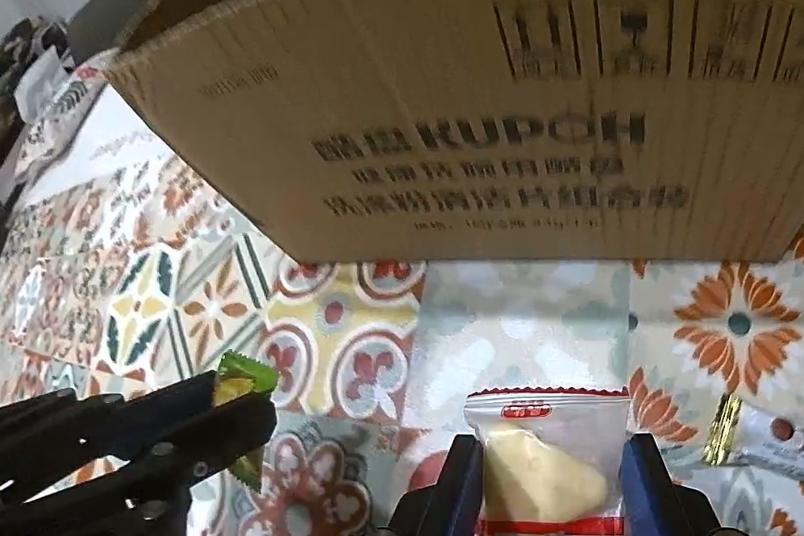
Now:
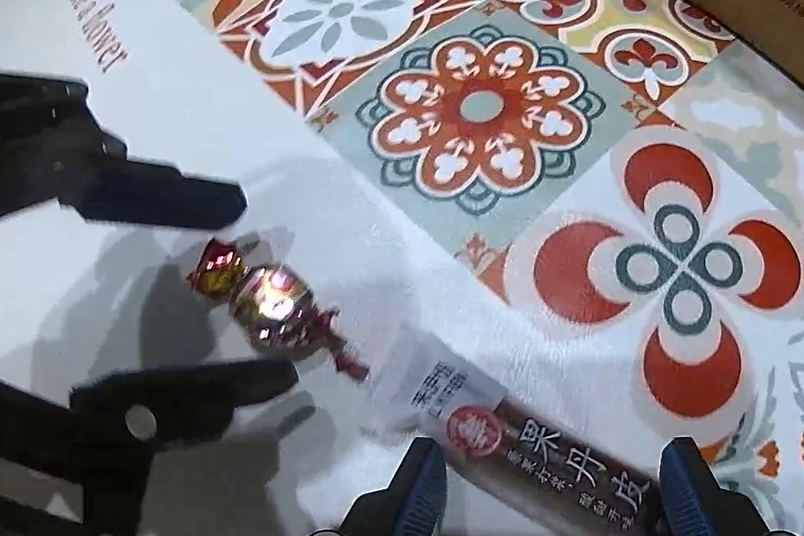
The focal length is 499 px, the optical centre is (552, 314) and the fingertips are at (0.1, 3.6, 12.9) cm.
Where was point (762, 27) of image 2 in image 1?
[433, 246]
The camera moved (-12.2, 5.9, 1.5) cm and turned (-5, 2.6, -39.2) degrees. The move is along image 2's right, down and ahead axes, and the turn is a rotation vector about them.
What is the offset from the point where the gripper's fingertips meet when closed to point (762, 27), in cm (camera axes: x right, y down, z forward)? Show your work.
In image 1: (433, 246)
Lens distortion: too large to triangulate
Depth ≈ 18.8 cm
Right of the camera ≈ 9.7 cm
Down from the camera ≈ -13.3 cm
From the fingertips = (right, down, depth) - fingertips = (9.7, -13.3, 18.8) - (0.1, 3.6, 12.9) = (9.6, -16.9, 5.9) cm
Is that point where the fingertips would close? no
